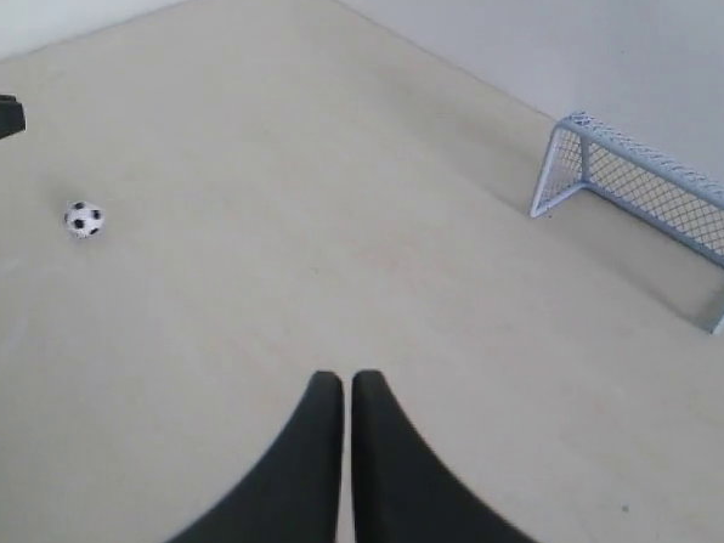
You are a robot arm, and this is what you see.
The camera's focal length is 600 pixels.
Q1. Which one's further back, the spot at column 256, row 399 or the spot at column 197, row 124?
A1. The spot at column 197, row 124.

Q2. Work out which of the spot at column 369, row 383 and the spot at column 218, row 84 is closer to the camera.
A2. The spot at column 369, row 383.

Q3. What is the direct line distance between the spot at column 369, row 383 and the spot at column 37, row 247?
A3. Approximately 22.6in.

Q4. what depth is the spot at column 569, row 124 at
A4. Approximately 21.3in.

